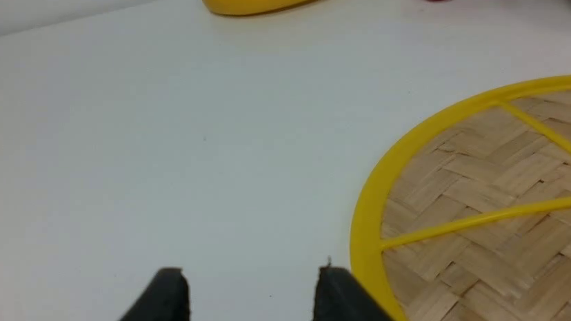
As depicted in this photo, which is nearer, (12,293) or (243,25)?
(12,293)

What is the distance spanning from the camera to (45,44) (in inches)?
21.18

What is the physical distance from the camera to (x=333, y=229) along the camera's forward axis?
12.19 inches

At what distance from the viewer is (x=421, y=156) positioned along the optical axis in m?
0.32

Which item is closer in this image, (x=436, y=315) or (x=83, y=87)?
(x=436, y=315)

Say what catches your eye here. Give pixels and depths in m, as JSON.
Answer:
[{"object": "lid", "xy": [517, 213], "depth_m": 0.272}]

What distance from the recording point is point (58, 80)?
1.594ft

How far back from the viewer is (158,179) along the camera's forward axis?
366 mm

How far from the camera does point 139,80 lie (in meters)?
0.46

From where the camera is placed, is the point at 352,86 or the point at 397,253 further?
the point at 352,86

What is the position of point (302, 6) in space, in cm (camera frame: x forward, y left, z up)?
(50.9, -1.4, 12.5)

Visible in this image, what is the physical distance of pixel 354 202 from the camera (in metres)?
0.32

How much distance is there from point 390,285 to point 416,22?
25.4cm

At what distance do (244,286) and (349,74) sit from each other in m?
0.18

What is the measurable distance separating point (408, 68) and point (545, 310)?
0.21 meters

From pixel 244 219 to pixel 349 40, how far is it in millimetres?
185

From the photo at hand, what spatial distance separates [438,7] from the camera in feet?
1.54

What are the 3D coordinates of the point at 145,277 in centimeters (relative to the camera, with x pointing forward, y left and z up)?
(30.6, 7.0, -5.8)
